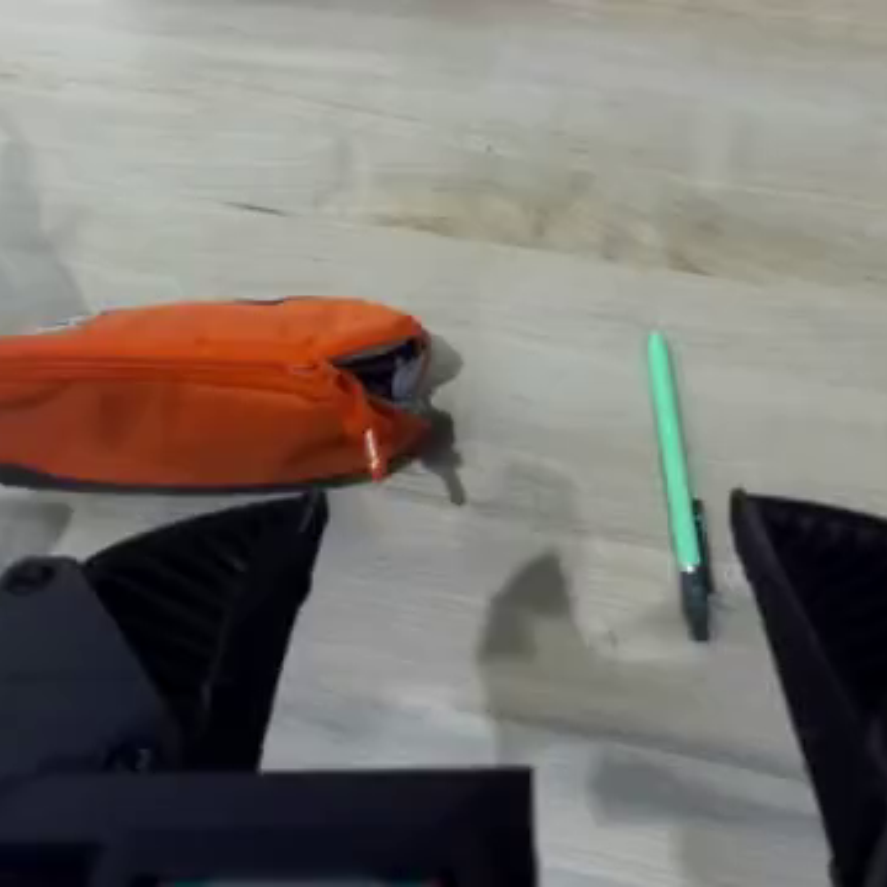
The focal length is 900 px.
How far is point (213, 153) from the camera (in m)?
0.48
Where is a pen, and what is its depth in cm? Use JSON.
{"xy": [673, 481], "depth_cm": 41.7}
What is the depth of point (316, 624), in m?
0.43
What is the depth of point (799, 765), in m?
0.40
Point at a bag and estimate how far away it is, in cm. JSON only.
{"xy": [166, 392], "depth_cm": 36.7}
